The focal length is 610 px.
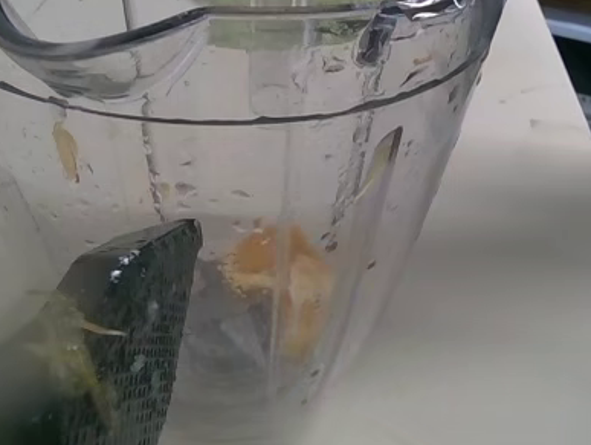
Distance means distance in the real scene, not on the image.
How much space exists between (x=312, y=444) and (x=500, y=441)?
0.225ft

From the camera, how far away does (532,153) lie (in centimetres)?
34.7

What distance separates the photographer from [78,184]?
10.4 cm

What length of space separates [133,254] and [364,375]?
0.170 metres

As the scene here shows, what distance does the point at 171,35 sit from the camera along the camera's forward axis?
7.1cm

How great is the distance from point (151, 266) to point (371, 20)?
0.043 meters

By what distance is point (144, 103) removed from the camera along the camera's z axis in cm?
8.1

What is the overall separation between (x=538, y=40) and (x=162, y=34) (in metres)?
0.454

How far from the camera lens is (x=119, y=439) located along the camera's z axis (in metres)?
0.070

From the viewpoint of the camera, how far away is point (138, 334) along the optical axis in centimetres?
7.3

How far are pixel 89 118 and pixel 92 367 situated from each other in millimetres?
38

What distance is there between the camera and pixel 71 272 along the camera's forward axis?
0.075 meters

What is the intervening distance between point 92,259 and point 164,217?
32mm

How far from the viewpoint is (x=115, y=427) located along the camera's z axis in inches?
2.69

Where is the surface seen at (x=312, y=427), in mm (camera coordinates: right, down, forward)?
(6, 72, 216)

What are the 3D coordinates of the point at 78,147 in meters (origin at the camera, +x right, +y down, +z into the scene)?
(-0.033, -0.012, 0.094)

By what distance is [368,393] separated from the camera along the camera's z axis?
0.227m

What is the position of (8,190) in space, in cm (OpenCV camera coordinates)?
(-5.3, -0.6, 11.5)
